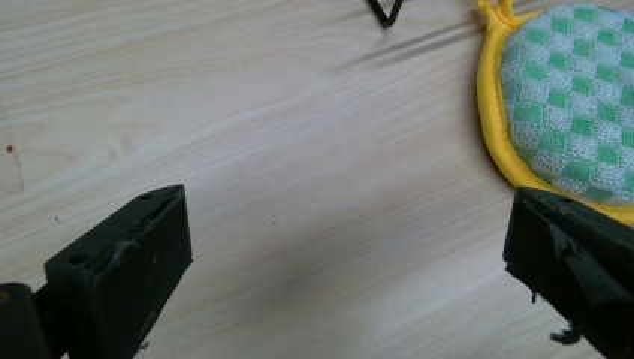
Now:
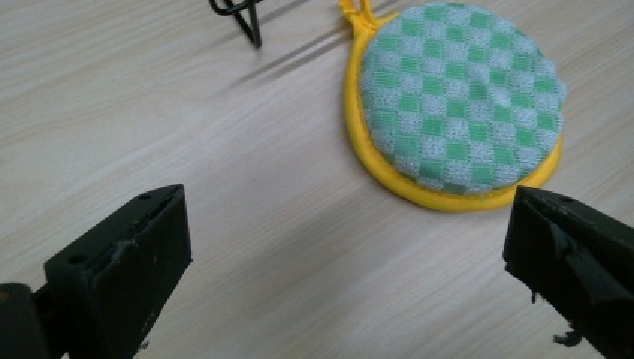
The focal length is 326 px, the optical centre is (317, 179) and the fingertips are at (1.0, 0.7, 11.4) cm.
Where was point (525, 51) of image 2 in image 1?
out of view
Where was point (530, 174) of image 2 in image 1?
out of view
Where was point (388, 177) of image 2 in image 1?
[519, 174]
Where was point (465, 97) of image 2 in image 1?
[616, 102]
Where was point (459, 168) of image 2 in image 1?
[612, 172]
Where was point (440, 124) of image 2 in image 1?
[590, 125]
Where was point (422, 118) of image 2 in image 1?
[572, 116]
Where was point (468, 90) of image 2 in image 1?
[620, 95]
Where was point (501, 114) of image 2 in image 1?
out of view
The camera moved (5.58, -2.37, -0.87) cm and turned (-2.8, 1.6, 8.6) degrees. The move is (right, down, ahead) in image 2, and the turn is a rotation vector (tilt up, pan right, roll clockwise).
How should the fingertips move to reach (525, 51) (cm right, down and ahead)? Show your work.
Match in image 1: out of view, so can't triangulate
Depth by eye: about 17.0 cm
Right of the camera: about 11.0 cm
Down from the camera: about -6.8 cm
From the fingertips = (right, down, depth) - fingertips = (11.0, -6.8, 17.0) - (1.0, 0.7, 11.4) = (10.0, -7.5, 5.6) cm
Would the fingertips close on that exact spot? no
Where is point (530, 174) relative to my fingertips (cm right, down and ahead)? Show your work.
Match in image 1: out of view, so can't triangulate
Depth by eye: about 16.3 cm
Right of the camera: about 10.8 cm
Down from the camera: about -0.3 cm
From the fingertips = (right, down, depth) - fingertips = (10.8, -0.3, 16.3) - (1.0, 0.7, 11.4) = (9.8, -1.0, 4.9) cm
Would the fingertips close on that exact spot? no
